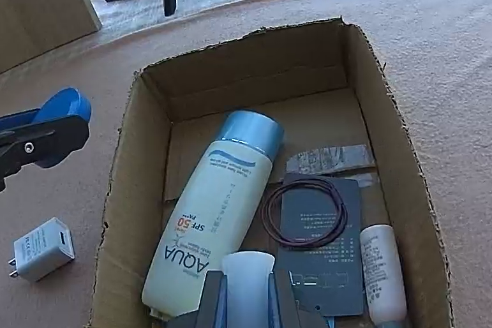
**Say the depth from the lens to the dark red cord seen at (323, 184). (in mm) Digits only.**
254

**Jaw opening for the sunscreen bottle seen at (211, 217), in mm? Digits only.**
46

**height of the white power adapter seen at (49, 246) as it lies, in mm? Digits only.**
23

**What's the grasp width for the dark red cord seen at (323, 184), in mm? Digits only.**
52

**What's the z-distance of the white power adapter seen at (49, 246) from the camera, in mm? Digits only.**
275

